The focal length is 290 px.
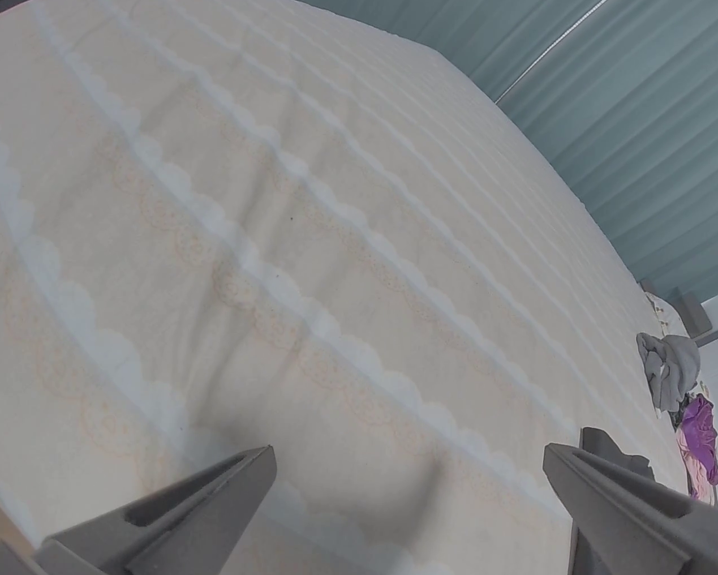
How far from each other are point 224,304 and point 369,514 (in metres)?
0.110

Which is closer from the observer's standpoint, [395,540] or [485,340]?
[395,540]

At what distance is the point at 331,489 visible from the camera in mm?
105

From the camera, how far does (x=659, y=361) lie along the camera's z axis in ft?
1.344

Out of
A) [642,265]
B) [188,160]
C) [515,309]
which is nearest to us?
[188,160]

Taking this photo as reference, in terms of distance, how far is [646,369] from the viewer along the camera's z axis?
1.347 ft

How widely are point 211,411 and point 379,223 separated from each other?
0.156 metres

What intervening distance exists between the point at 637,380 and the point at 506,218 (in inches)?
15.77

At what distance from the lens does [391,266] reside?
0.623 feet

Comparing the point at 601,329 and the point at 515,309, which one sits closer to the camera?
the point at 515,309

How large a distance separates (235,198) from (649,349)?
0.803 meters

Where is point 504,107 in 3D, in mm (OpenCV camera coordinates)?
(686, -920, 1223)

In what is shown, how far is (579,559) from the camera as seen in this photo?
0.123 meters

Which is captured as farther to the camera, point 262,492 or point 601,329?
point 601,329

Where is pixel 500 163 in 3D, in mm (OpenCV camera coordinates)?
(247, -229, 470)

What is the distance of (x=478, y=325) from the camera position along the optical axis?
8.04 inches

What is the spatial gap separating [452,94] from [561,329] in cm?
61.4

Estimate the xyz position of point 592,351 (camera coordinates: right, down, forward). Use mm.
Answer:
(302, 80, 300)

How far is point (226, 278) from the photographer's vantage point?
132 millimetres

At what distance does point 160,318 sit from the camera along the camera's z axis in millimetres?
109

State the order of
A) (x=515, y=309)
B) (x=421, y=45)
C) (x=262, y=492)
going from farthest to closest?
(x=421, y=45), (x=515, y=309), (x=262, y=492)

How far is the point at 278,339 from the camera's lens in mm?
130

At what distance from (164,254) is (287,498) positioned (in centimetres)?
11.4
